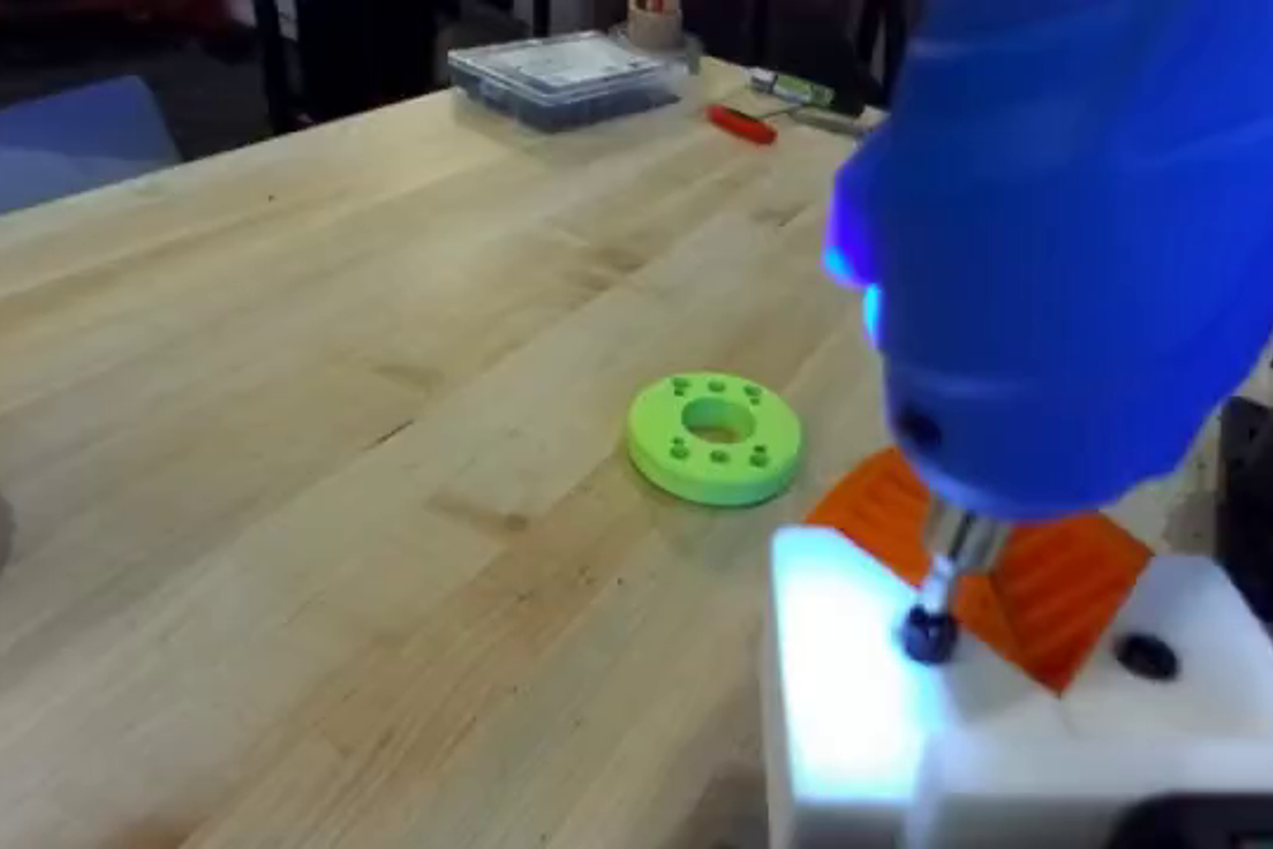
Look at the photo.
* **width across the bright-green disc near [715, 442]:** 8.8 cm
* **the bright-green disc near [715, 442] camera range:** 44.3 cm
